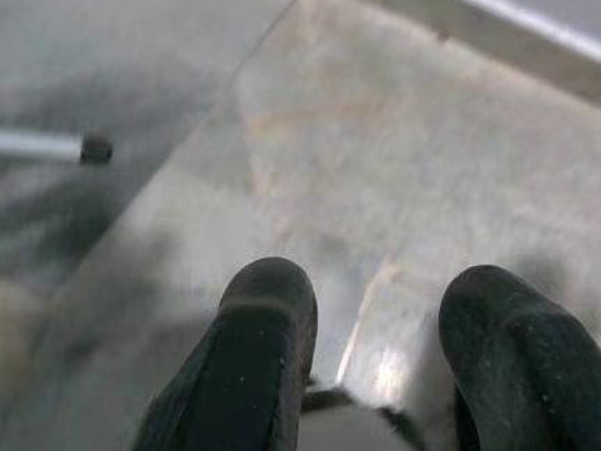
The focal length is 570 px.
[request] Let me know the depth of the surface at (297, 220). A rough figure will do.
[reply] The camera is 66 centimetres from the surface at (297, 220).
[request] From the camera, how far is the surface at (188, 205)? A rough figure will do.
[reply] It's roughly 66 centimetres from the lens.
[request] How far from the camera would you say the surface at (119, 184) is? A rough figure will do.
[reply] 66 centimetres or so.
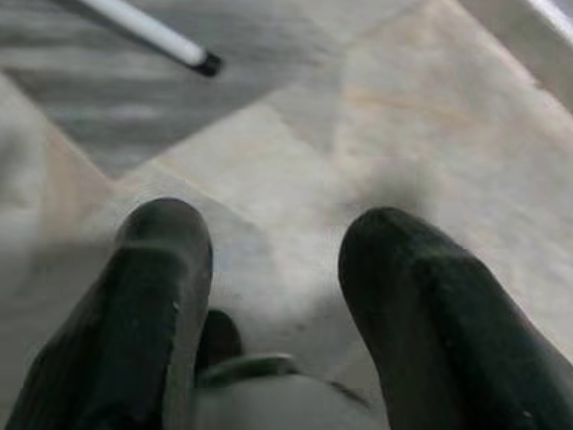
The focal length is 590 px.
[request] Let me know the depth of the surface at (352, 90). A rough figure will do.
[reply] The camera is 72 centimetres from the surface at (352, 90).
[request] From the camera, how far is the surface at (444, 48)? A rough figure will do.
[reply] It's roughly 75 centimetres from the lens.
[request] How far from the camera would you say the surface at (194, 173) is? A rough figure will do.
[reply] 66 centimetres or so.
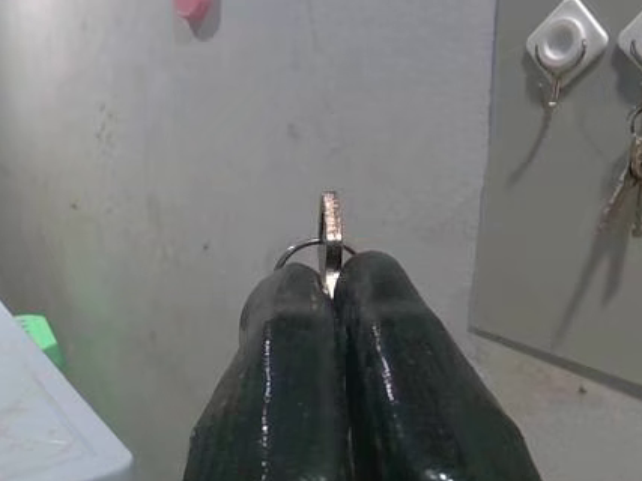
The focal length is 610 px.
[request] Let me know the depth of the surface at (209, 242). A rough figure will do.
[reply] The camera is 78 centimetres from the surface at (209, 242).
[request] From the camera, how far is the surface at (139, 275)? A rough figure will do.
[reply] It's roughly 96 centimetres from the lens.
[request] How far from the camera would you say the surface at (343, 284) is? A rough figure will do.
[reply] 9 centimetres or so.
